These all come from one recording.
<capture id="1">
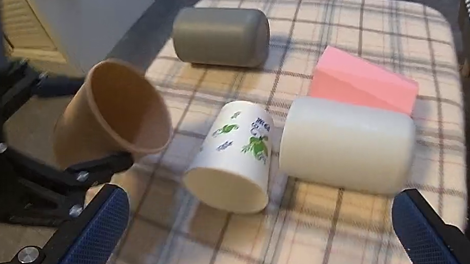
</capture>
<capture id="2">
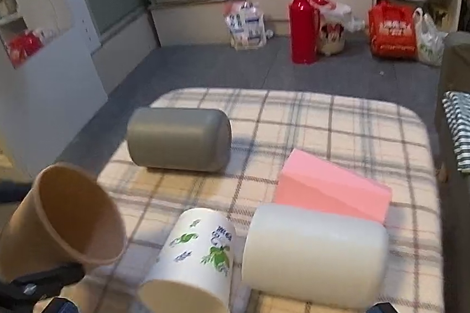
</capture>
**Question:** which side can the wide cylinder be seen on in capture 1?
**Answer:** right

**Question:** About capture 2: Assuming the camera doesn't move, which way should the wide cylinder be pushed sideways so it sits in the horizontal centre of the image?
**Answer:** left

